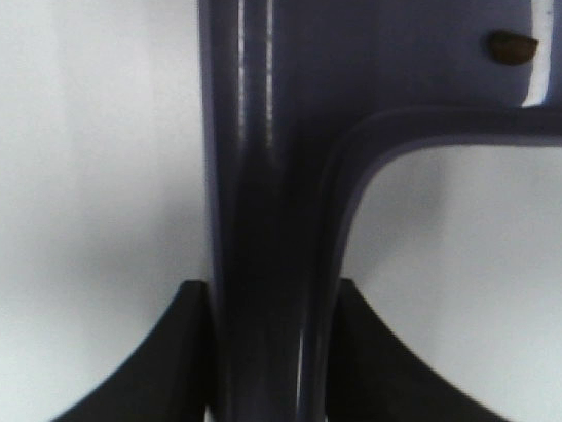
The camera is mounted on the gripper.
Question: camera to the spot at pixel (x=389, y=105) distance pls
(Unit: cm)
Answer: Roughly 11.0 centimeters.

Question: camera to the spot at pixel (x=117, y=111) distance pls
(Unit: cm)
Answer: Roughly 10.1 centimeters.

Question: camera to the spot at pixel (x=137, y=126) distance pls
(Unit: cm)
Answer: Roughly 10.3 centimeters.

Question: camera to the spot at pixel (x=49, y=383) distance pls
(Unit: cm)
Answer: Roughly 12.8 centimeters.

